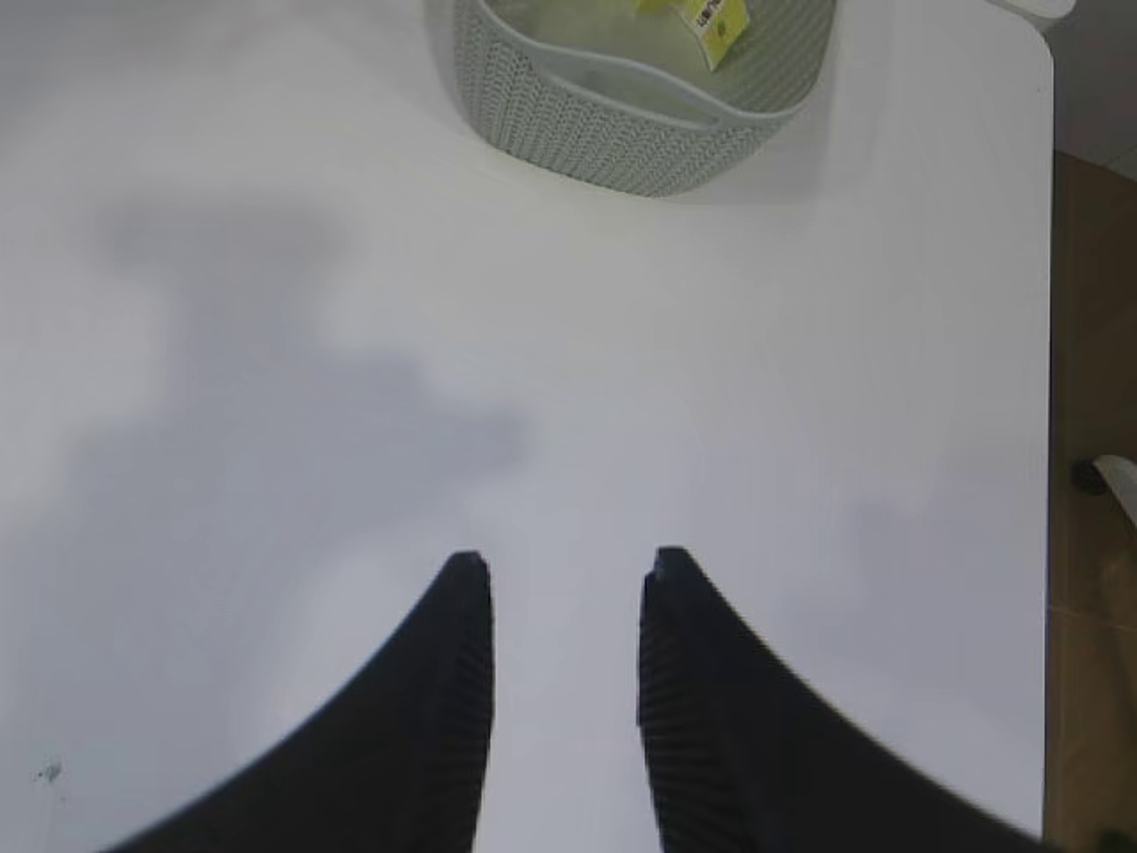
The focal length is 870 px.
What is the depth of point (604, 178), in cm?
39.8
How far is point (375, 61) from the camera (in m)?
0.40
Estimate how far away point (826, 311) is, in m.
0.42
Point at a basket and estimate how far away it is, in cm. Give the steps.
Position in the image: (633, 123)
Opposite edges: (461, 97), (805, 97)
Size in the image = 805 - 461 = 344 px
True size ≈ 14.5 cm
Distance from the camera = focal length * true size / size in the image = 870 * 14.5 / 344 = 36.7 cm
